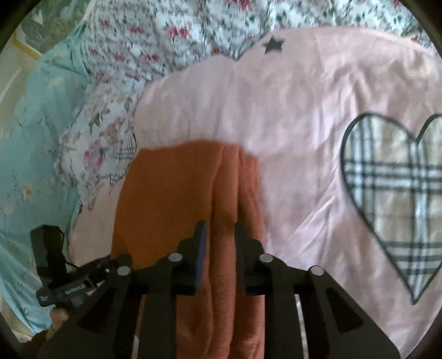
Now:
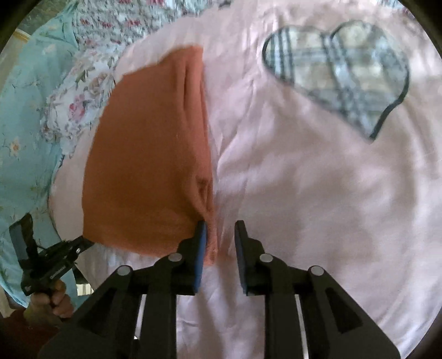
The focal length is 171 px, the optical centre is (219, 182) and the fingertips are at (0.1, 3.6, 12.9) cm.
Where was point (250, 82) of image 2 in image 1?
[326, 215]
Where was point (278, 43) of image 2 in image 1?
[359, 145]
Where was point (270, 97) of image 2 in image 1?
[346, 247]
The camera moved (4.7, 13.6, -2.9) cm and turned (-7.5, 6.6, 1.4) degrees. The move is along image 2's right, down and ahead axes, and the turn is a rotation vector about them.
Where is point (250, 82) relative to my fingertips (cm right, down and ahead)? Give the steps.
In image 1: (326, 215)
Lens distortion: too large to triangulate
Depth by eye ≈ 18.3 cm
Right of the camera ≈ 3.9 cm
Down from the camera ≈ -12.4 cm
Offset = (right, down, depth) - fingertips = (3.9, -12.4, 18.3) - (0.1, 3.6, 12.9) = (3.8, -16.0, 5.4) cm
Between the fingers? no
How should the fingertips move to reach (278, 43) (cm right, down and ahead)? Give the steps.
In image 1: (359, 145)
Lens distortion: too large to triangulate
Depth by eye ≈ 16.9 cm
Right of the camera ≈ 8.4 cm
Down from the camera ≈ -19.7 cm
Offset = (right, down, depth) - fingertips = (8.4, -19.7, 16.9) - (0.1, 3.6, 12.9) = (8.3, -23.3, 4.0) cm
Between the fingers? no
